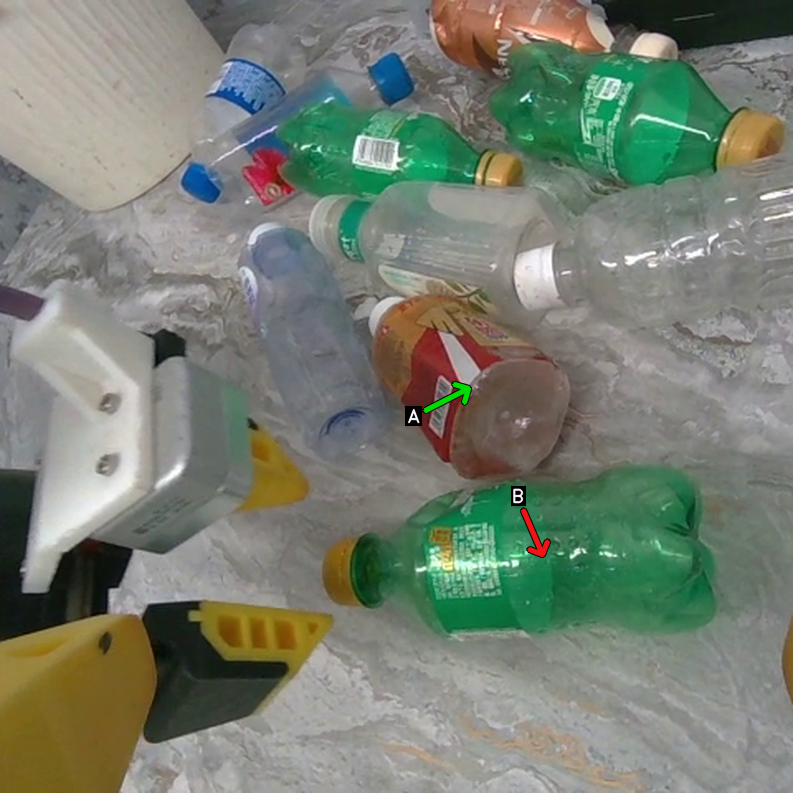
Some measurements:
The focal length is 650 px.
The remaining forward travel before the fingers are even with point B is 11.4 centimetres.
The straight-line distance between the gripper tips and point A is 17.0 centimetres.
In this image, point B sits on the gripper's right.
